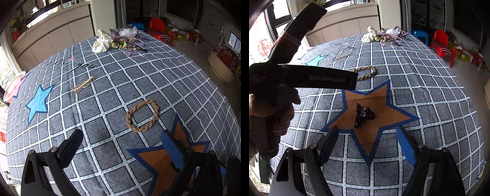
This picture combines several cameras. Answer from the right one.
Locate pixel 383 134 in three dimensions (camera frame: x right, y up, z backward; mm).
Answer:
(25, -45, -127)

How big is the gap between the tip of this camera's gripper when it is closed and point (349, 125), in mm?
33

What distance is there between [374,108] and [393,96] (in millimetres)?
41

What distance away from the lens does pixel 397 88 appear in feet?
0.570

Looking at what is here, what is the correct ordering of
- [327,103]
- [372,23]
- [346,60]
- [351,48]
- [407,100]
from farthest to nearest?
1. [372,23]
2. [351,48]
3. [346,60]
4. [327,103]
5. [407,100]

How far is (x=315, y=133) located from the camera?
0.141m

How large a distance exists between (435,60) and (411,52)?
8.7 centimetres

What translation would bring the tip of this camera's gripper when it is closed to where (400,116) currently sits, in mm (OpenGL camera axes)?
(52, 16, -11)

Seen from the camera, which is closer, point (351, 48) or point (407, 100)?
point (407, 100)

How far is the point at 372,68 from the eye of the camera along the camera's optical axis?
22.0 cm

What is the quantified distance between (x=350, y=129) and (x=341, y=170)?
0.067 metres

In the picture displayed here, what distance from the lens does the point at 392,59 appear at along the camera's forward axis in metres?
0.236

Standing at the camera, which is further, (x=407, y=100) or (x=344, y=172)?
(x=407, y=100)

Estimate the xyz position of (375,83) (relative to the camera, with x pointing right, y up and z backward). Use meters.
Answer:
(0.017, 0.041, -0.188)

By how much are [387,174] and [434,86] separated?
0.192 m

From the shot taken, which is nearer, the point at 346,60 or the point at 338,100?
the point at 338,100

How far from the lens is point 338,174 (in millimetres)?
100

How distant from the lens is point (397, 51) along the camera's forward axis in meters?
0.261

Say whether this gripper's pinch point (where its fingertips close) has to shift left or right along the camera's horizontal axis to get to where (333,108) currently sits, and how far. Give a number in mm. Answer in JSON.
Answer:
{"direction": "left", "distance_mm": 65}

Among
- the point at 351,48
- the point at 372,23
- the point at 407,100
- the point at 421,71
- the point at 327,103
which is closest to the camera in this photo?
the point at 407,100

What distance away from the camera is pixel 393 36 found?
331 millimetres

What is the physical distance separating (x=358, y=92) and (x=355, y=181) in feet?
0.509

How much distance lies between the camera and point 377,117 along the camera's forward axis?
5.69 inches

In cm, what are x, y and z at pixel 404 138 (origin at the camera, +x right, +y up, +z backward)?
(4.0, -3.7, -8.8)

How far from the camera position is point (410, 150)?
0.071 metres

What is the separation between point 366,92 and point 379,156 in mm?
115

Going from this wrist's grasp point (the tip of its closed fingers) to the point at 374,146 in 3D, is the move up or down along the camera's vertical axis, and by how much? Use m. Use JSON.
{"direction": "down", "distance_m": 0.025}
